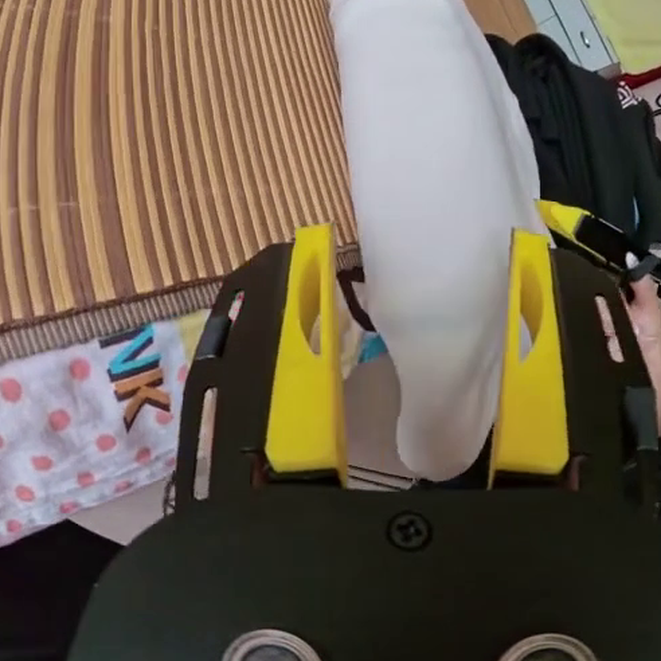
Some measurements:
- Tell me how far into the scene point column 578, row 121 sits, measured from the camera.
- ~0.491 meters
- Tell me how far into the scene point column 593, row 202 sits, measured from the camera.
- ~0.537 meters
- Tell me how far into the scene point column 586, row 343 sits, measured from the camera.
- ~0.074 meters
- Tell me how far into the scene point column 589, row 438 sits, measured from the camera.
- ~0.062 meters
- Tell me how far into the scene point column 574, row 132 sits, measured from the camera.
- ~0.501 meters
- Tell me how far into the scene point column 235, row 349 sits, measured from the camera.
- ~0.091 meters
